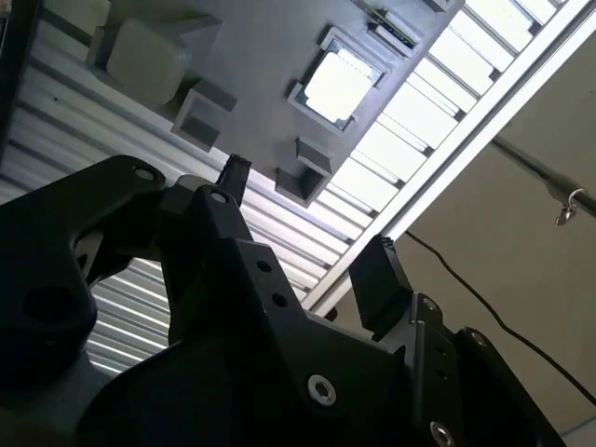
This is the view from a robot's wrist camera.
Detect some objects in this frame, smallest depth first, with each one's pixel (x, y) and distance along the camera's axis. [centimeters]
gray plastic block: [199, 35], 22.1 cm
gray plastic block: [102, 40], 24.7 cm
gray plastic block: [409, 47], 26.4 cm
gray plastic block: [298, 88], 28.9 cm
gray plastic block: [205, 110], 30.8 cm
gray plastic block: [303, 188], 32.7 cm
metal hook: [568, 212], 47.2 cm
metal rod: [559, 185], 47.8 cm

